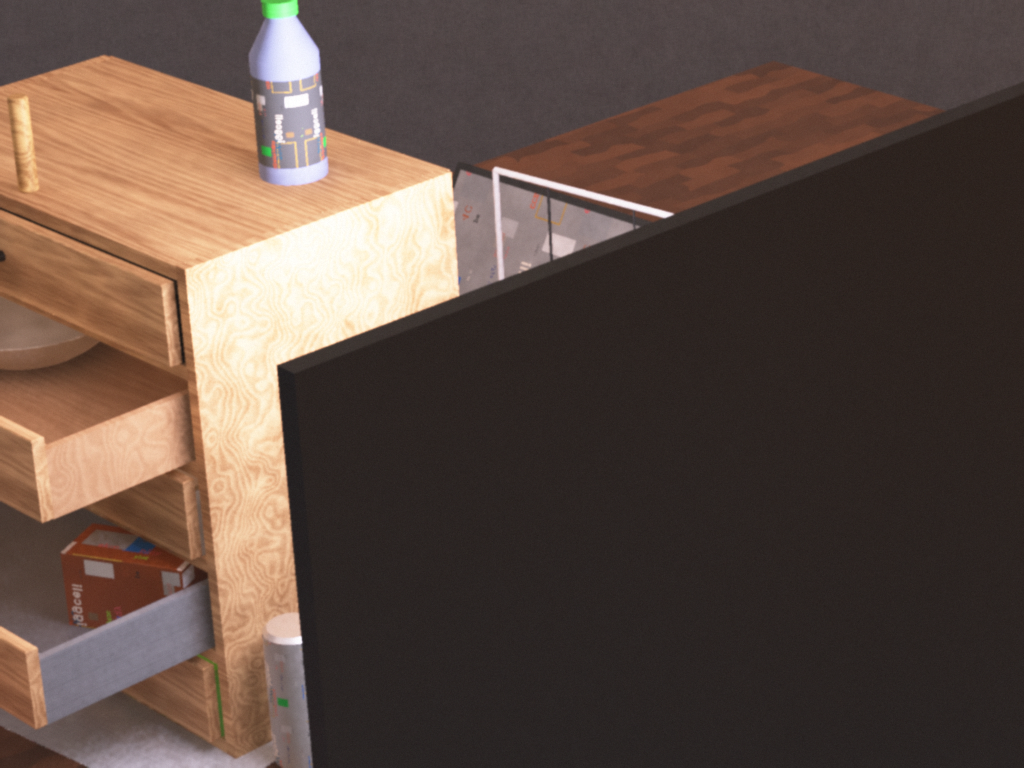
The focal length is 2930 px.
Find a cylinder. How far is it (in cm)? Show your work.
Pixel: (23, 143)
Opposite edges: (16, 93), (29, 192)
Size in pixels = sqrt((29 - 16)^2 + (192 - 93)^2) = 100 px
True size: about 8.9 cm
Distance from the camera = focal length * true size / size in pixels = 2930 * 8.9 / 100 = 260.8 cm
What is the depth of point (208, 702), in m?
2.56
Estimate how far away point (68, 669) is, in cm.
243.9
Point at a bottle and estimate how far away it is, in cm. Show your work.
Pixel: (287, 99)
Opposite edges: (252, 94), (321, 89)
Size in pixels = sqrt((321 - 252)^2 + (94 - 89)^2) = 69 px
True size: about 6.0 cm
Distance from the camera = focal length * true size / size in pixels = 2930 * 6.0 / 69 = 254.8 cm
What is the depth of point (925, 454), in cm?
243.2
